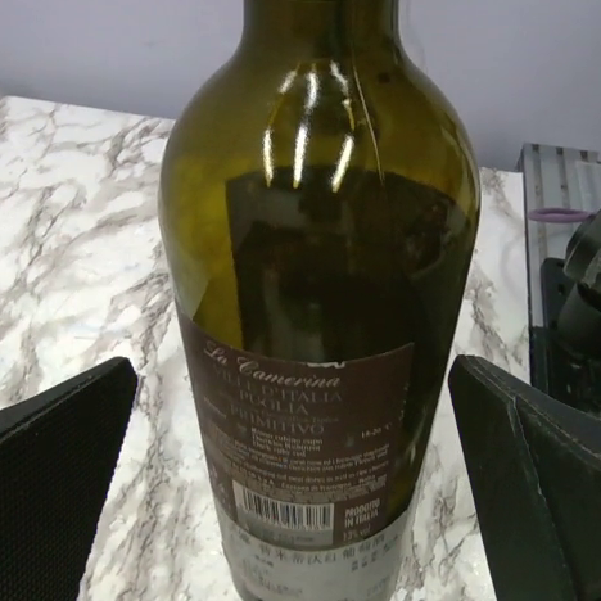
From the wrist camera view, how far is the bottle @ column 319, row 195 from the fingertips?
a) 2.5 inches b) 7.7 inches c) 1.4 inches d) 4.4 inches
a

